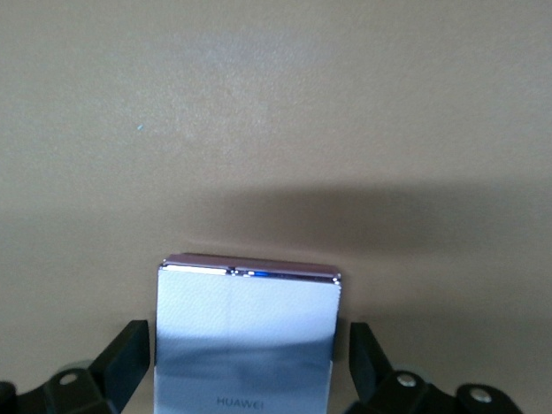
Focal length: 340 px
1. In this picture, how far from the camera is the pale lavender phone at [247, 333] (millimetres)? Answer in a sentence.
From the viewpoint of this photo, the pale lavender phone at [247, 333] is 136 millimetres away.
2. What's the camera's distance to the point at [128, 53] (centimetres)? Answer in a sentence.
Seen from the camera, the point at [128, 53] lies at a depth of 14.3 centimetres.
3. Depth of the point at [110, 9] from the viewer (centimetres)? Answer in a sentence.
The point at [110, 9] has a depth from the camera of 14.1 centimetres.
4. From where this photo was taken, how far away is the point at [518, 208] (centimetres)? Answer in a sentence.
The estimated depth of the point at [518, 208] from the camera is 14.2 centimetres.
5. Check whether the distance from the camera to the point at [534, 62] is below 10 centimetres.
no
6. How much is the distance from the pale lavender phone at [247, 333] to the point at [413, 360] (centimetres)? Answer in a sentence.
The direct distance between the pale lavender phone at [247, 333] and the point at [413, 360] works out to 7.7 centimetres.
